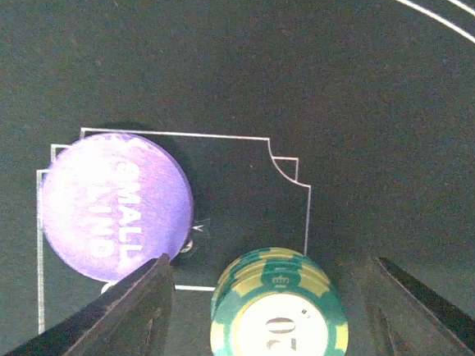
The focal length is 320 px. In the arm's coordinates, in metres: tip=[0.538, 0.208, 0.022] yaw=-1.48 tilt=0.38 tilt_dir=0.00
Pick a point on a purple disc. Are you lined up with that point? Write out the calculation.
Purple disc: pixel (117, 202)
Where the gripper would land: (268, 273)
Error right in the image ≈ -0.046 m
Error up in the image ≈ 0.021 m
Image right, in the arm's axes = (cos(yaw), sin(yaw)) = (cos(-1.48), sin(-1.48)) = (0.091, -0.996)
Image up, in the arm's axes = (-sin(yaw), cos(yaw)) = (0.996, 0.091)
Move = error right · image right + error up · image up = -0.046 · (0.091, -0.996) + 0.021 · (0.996, 0.091) = (0.017, 0.048) m
Target = tip + move = (0.538, 0.208) + (0.017, 0.048) = (0.555, 0.256) m
Length of the move = √(0.017² + 0.048²) = 0.051 m
Lined up (within 0.02 m)? 0.051 ≥ 0.02, so no
